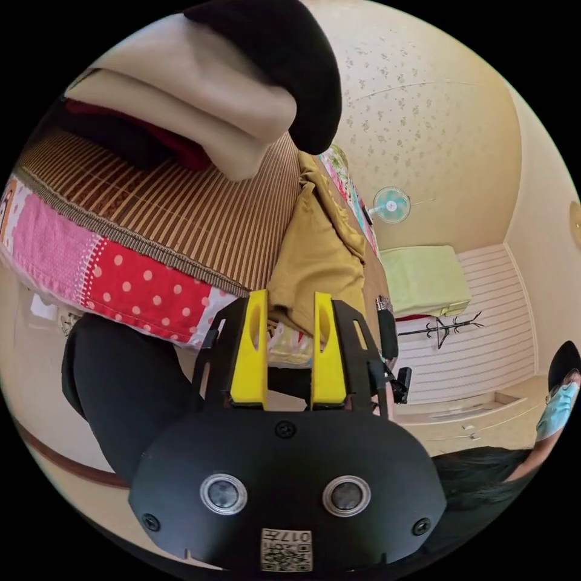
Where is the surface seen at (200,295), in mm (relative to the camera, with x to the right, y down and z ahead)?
(-94, -2, 159)

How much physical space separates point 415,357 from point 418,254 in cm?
155.0

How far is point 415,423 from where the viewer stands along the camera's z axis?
1.188 metres

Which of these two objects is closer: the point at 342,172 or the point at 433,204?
the point at 342,172

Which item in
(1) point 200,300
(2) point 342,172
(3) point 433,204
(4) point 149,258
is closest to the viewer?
(4) point 149,258

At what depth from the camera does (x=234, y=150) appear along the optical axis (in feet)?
0.433

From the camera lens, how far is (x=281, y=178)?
0.334 metres

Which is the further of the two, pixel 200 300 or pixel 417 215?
pixel 417 215

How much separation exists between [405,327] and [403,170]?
7.079 feet

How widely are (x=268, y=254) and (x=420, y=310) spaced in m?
2.589

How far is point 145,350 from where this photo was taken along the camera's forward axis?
5.38 inches

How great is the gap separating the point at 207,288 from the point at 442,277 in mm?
2814

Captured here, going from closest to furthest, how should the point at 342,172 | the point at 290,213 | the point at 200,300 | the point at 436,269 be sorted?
the point at 200,300, the point at 290,213, the point at 342,172, the point at 436,269

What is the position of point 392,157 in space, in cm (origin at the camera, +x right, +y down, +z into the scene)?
(96.6, -135.8, 115.8)

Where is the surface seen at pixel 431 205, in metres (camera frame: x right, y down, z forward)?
(1.710, -1.132, 1.524)

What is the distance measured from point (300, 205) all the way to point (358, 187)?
1722mm

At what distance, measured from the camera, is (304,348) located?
302mm

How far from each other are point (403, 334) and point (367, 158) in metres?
2.397

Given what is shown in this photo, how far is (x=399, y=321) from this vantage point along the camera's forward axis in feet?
7.955

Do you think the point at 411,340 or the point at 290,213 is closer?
the point at 290,213

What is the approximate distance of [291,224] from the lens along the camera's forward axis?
30.2 centimetres

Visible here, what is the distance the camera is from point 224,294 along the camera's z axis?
0.587 feet

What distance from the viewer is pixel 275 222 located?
0.922ft
